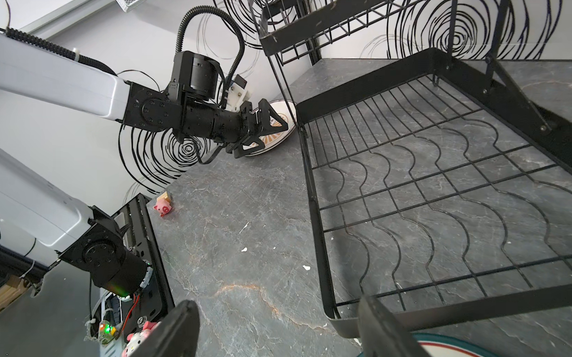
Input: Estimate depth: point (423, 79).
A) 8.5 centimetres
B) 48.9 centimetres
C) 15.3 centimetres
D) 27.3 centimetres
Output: B
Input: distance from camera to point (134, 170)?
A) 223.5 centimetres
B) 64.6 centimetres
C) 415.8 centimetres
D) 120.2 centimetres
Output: B
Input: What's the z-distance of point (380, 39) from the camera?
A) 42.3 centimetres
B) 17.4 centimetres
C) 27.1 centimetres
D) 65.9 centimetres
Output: D
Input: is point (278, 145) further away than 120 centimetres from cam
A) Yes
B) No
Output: B
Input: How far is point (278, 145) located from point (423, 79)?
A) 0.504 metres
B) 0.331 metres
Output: B
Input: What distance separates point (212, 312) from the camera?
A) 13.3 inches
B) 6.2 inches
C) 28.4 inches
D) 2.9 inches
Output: A
